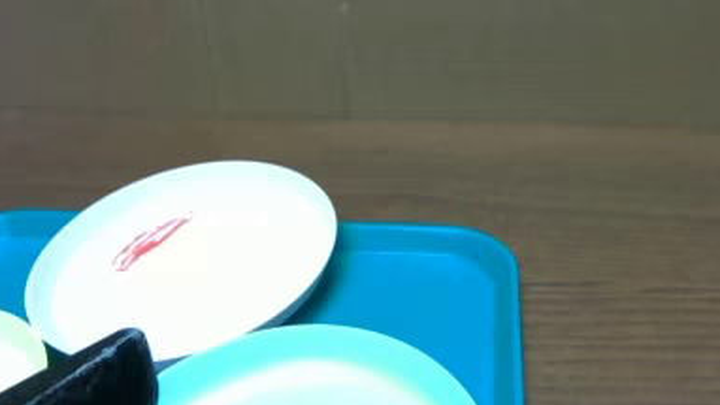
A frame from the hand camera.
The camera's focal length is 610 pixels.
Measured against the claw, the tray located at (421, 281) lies left.
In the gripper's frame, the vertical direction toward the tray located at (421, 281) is down.
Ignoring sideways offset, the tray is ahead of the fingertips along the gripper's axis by 248 mm.
